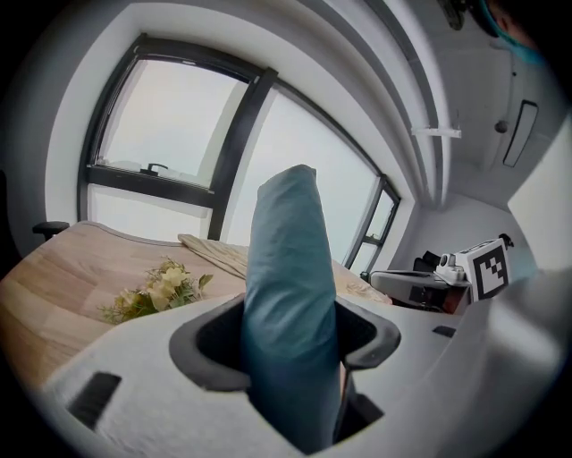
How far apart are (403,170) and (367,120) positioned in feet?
2.958

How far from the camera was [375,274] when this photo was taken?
0.166 m

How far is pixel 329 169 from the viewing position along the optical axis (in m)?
1.132

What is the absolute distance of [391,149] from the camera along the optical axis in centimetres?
95.5

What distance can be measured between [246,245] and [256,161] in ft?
2.004

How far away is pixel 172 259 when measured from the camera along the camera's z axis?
0.353 meters

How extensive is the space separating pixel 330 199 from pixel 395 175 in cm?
100.6

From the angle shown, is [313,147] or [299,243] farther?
[313,147]

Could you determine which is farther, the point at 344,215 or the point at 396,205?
the point at 396,205

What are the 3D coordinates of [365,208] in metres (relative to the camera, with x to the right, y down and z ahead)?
(1.049, -0.249, 1.625)

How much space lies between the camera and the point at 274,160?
88.6cm

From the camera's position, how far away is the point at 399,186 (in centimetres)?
156.2

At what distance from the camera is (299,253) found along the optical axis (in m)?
0.097

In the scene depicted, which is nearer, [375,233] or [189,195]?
[189,195]

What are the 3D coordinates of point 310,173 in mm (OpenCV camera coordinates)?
(25, -54, 127)

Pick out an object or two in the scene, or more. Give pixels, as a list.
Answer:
- umbrella [290, 296]

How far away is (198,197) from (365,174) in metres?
1.674

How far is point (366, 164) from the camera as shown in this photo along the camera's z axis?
1.332 m
